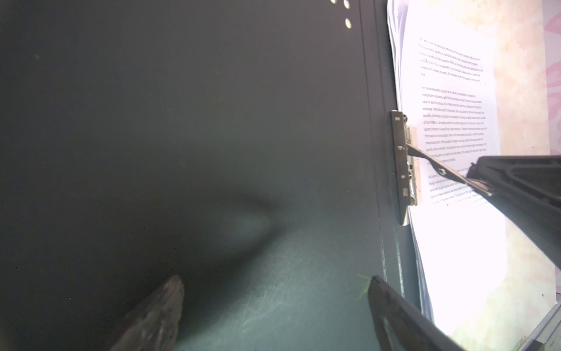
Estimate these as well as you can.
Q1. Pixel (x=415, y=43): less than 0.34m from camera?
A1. yes

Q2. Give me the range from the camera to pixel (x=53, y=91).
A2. ~0.080m

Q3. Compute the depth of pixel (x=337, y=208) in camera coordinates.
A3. ~0.146m

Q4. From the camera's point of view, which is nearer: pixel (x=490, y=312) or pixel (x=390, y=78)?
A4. pixel (x=390, y=78)

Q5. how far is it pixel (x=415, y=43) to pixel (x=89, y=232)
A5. ~0.294m

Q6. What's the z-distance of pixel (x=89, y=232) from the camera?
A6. ~0.083m

